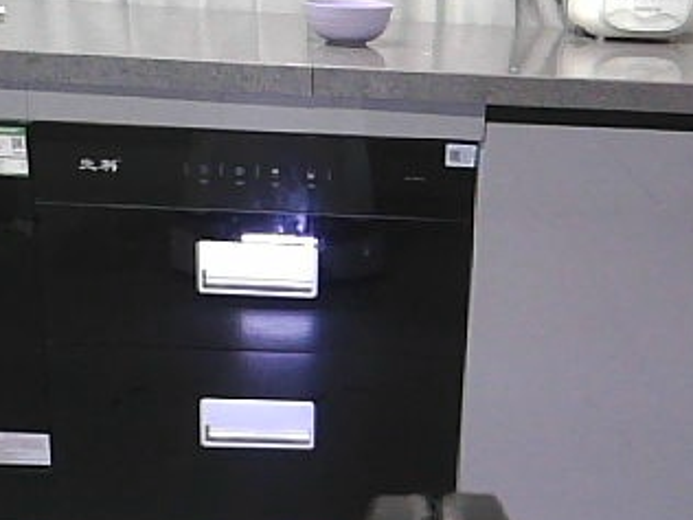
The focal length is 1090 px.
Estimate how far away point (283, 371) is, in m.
1.545
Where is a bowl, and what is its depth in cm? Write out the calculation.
Pixel: (347, 20)
Opposite edges: (308, 21), (387, 21)
Apparent size = 387 - 308 = 79 px
True size ≈ 11.2 cm
Distance from the camera = focal length * true size / apparent size = 1090 * 11.2 / 79 = 154.5 cm
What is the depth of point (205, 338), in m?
1.523
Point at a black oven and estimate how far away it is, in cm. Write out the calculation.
Pixel: (255, 292)
Opposite edges: (47, 328), (464, 345)
Apparent size = sqrt((464 - 47)^2 + (345 - 328)^2) = 417 px
True size ≈ 57.8 cm
Distance from the camera = focal length * true size / apparent size = 1090 * 57.8 / 417 = 151.1 cm
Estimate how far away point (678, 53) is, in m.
1.676
